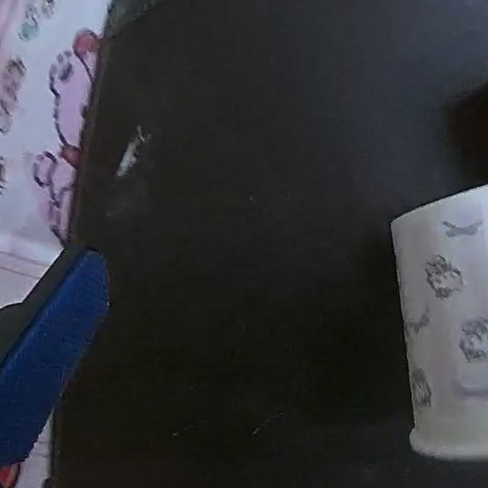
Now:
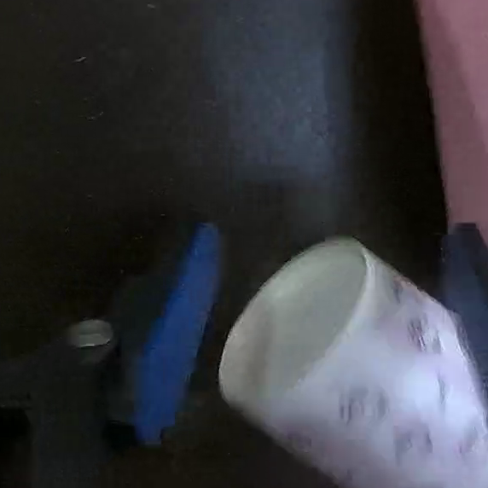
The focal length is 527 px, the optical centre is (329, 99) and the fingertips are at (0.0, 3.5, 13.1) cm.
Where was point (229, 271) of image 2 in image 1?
[394, 348]
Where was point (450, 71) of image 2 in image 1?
out of view
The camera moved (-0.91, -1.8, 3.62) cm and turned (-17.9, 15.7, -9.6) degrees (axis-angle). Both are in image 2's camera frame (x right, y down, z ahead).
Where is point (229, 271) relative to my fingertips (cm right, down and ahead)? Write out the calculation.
In image 1: (394, 348)
Lens distortion: too large to triangulate
Depth: about 14.7 cm
Right of the camera: about -2.9 cm
Down from the camera: about 5.1 cm
From the fingertips = (right, down, depth) - fingertips = (-2.9, 5.1, 14.7) - (0.0, 3.5, 13.1) = (-2.9, 1.6, 1.6) cm
Would closing now pinch that exact spot? no
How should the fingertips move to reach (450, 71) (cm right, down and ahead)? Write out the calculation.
In image 1: out of view, so can't triangulate
Depth: about 13.9 cm
Right of the camera = (x - centre x) * depth / focal length = (450 - 329) * 13.9 / 527 = 3.2 cm
Down from the camera = (y - centre y) * depth / focal length = (71 - 99) * 13.9 / 527 = -0.7 cm
From the fingertips = (right, down, depth) - fingertips = (3.2, -0.7, 13.9) - (0.0, 3.5, 13.1) = (3.2, -4.2, 0.8) cm
Would closing now pinch that exact spot? no
